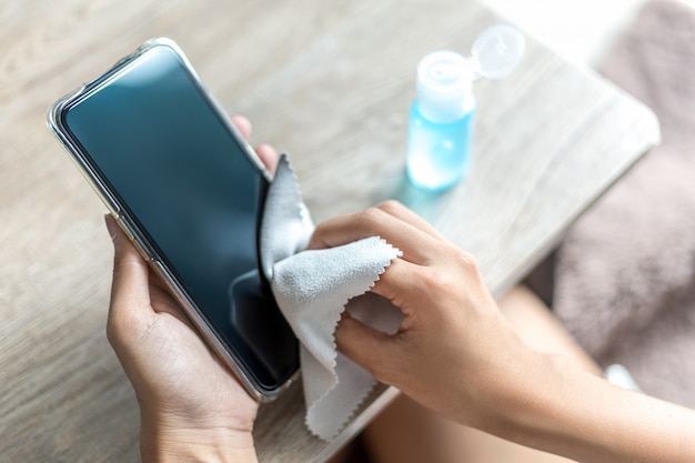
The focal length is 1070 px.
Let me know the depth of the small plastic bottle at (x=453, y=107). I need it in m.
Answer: 0.491 m
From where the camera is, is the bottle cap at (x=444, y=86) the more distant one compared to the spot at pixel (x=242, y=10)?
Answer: no
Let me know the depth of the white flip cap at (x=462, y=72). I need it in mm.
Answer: 486 mm
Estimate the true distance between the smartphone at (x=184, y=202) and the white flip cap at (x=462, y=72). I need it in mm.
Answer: 139 mm
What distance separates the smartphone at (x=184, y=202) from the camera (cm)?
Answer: 48.5 cm
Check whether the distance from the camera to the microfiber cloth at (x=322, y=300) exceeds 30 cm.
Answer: yes
